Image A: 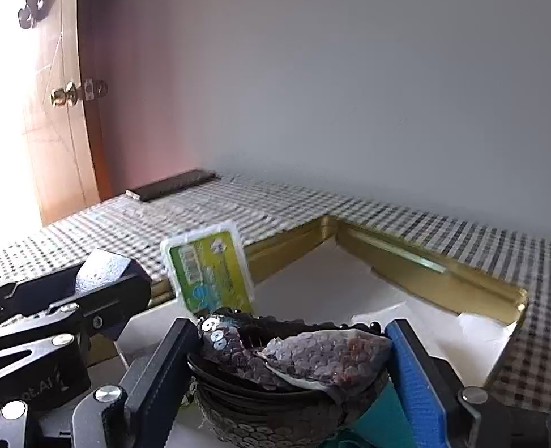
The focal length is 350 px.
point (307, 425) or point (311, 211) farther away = point (311, 211)
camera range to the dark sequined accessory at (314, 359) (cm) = 9.8
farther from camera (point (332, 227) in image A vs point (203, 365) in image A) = point (332, 227) in image A
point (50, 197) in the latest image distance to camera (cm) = 114.1
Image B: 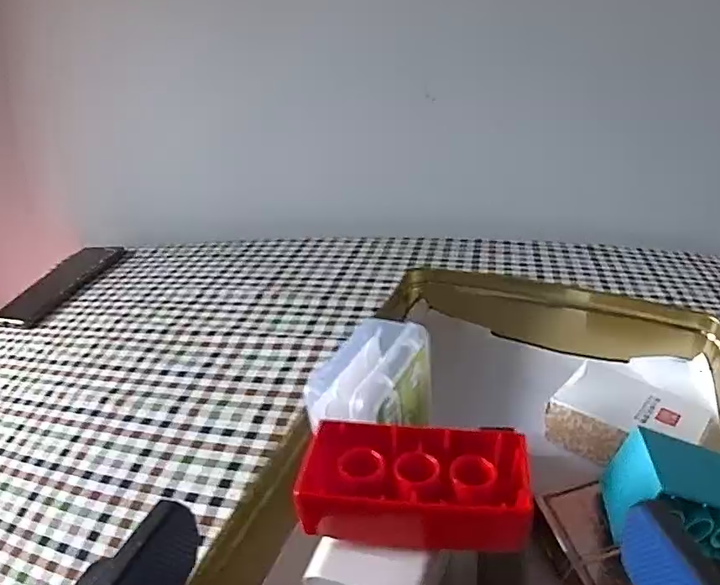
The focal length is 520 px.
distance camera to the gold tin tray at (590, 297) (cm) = 28.0
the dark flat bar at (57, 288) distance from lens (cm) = 45.6
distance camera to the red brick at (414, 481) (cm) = 13.6
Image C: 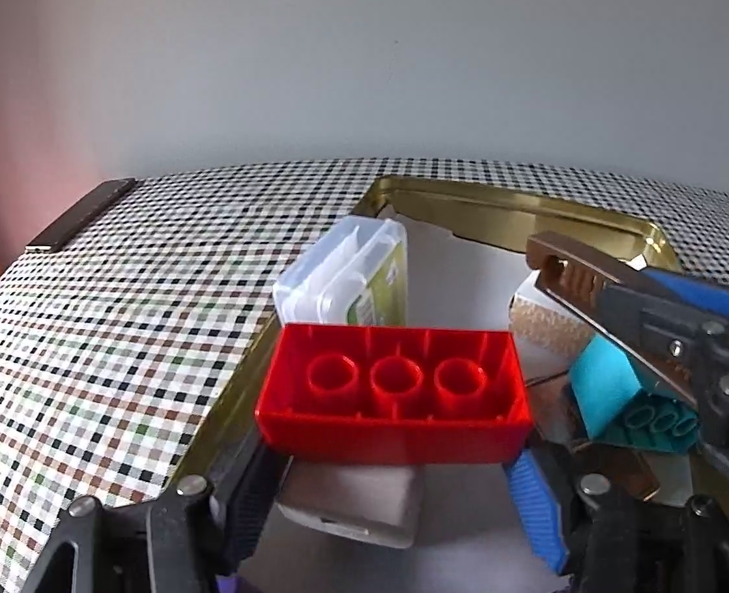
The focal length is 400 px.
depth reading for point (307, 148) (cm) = 45.2
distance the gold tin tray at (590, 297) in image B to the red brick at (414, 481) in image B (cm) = 19.4
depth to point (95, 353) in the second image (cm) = 35.3
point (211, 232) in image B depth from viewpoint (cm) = 55.6
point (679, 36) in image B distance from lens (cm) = 37.4
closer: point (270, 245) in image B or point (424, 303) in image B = point (424, 303) in image B
